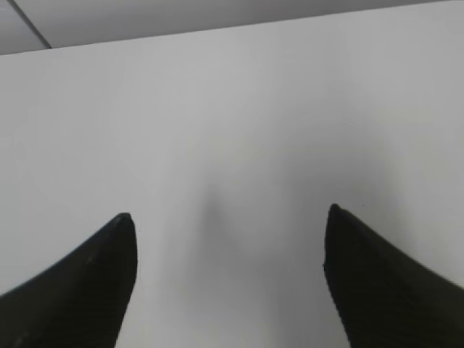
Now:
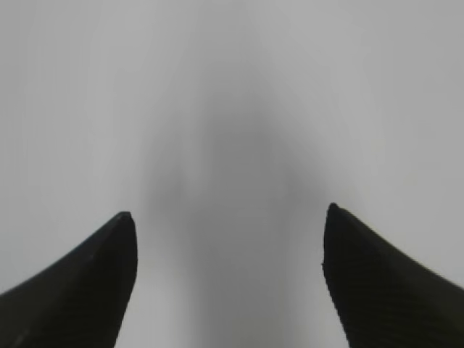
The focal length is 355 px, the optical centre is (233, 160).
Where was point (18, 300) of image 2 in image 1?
on the gripper
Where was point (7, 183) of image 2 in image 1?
out of view
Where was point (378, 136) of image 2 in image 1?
hidden
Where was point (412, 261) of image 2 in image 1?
on the gripper
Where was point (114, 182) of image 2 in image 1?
hidden
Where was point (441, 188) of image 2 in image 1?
out of view
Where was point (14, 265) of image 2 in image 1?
out of view
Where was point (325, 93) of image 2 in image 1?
hidden
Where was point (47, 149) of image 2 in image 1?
hidden
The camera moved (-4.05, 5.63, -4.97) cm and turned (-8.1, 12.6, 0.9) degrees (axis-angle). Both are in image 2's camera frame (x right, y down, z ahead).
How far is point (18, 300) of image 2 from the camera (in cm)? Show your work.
Match in image 1: it moves with the camera, so can't triangulate
Depth by eye ≈ 7.1 cm
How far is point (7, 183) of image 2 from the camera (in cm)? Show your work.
Match in image 1: out of view, so can't triangulate
Depth by eye ≈ 23.0 cm
